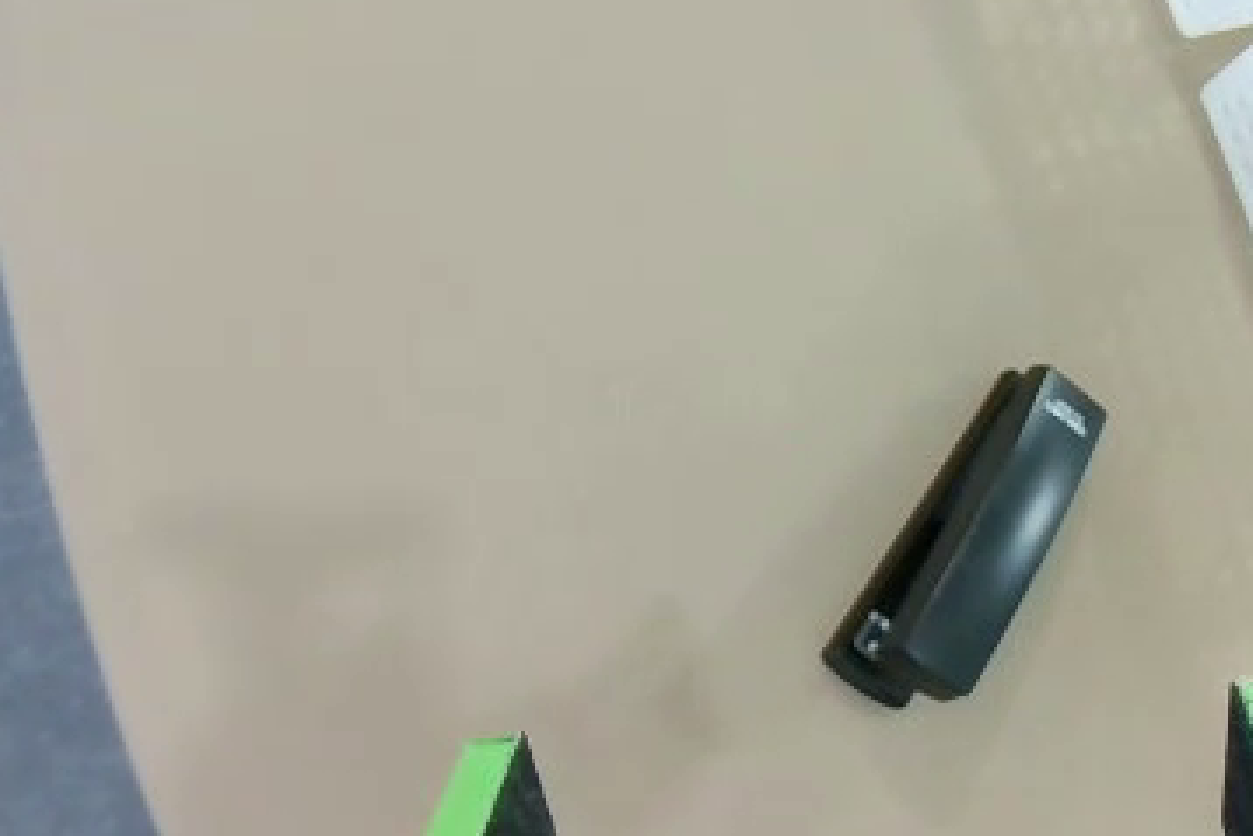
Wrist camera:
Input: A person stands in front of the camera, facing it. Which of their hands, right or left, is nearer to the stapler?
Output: left
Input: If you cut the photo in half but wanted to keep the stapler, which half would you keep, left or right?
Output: right
